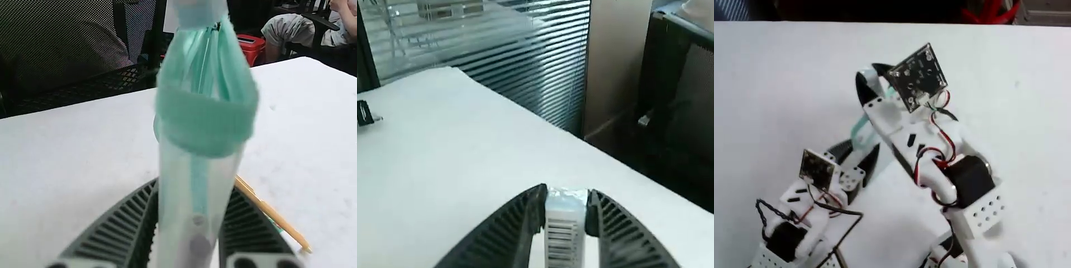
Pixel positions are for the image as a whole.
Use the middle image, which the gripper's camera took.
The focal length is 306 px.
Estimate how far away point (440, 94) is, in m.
0.623
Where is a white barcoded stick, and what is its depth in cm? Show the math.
Location: (564, 242)
Edge pixels: (544, 249), (583, 250)
Size in pixels = sqrt((583 - 544)^2 + (250 - 249)^2) = 39 px
Real size: about 1.7 cm
Distance = focal length * real size / size in pixels = 306 * 1.7 / 39 = 13.3 cm
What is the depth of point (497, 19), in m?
0.830
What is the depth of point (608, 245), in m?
0.099
